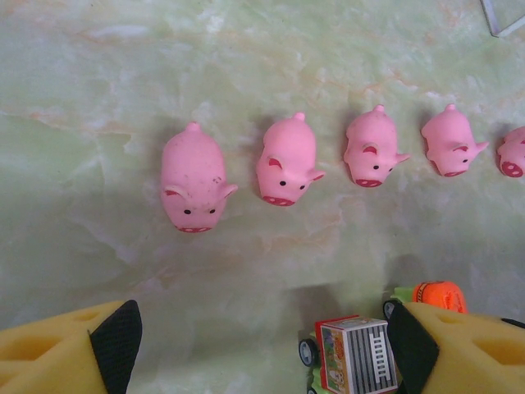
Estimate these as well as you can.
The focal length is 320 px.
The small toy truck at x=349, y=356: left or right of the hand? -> Right!
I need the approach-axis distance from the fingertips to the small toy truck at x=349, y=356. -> That'd be 1.9 cm.
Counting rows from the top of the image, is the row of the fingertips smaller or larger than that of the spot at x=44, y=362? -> The row number is smaller for the fingertips.
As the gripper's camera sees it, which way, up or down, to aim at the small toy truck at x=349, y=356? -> Camera frame says down.
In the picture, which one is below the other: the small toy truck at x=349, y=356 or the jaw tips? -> The small toy truck at x=349, y=356 appears below the jaw tips in the picture.
